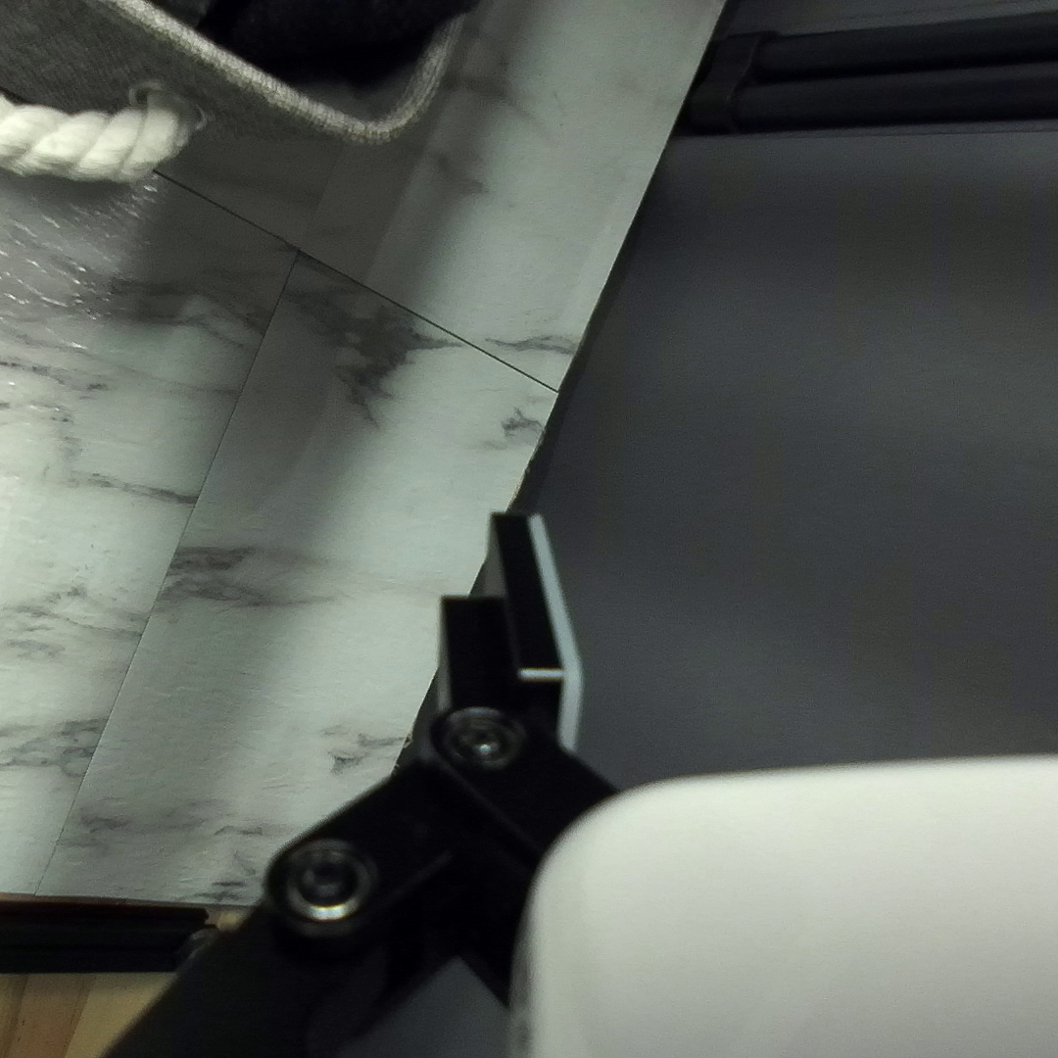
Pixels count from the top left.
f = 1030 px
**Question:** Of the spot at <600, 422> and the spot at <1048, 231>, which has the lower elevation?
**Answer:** the spot at <600, 422>

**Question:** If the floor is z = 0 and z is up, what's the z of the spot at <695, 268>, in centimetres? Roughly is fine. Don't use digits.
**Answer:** three centimetres

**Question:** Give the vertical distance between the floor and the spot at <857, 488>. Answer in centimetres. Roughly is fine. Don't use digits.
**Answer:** fourteen centimetres

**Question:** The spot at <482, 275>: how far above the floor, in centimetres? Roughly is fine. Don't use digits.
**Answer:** zero centimetres

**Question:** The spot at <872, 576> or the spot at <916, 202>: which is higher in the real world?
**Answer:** the spot at <872, 576>

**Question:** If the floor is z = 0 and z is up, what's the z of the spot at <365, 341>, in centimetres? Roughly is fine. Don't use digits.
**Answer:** zero centimetres

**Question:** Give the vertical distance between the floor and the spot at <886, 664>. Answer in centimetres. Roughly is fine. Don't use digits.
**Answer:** eighteen centimetres

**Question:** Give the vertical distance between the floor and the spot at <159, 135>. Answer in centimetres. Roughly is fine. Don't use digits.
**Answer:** ten centimetres

